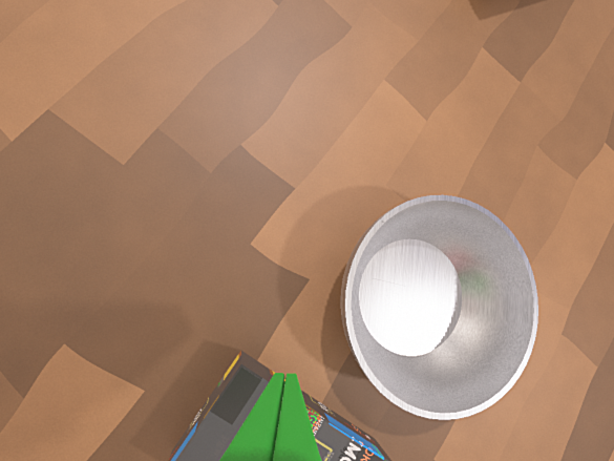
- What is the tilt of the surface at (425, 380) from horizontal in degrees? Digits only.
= 55
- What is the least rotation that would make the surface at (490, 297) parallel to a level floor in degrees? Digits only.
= 56
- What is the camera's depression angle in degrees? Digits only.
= 76
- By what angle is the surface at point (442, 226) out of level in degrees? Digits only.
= 54
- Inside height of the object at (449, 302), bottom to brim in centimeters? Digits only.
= 3.4
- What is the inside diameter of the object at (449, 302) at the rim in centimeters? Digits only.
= 10.3
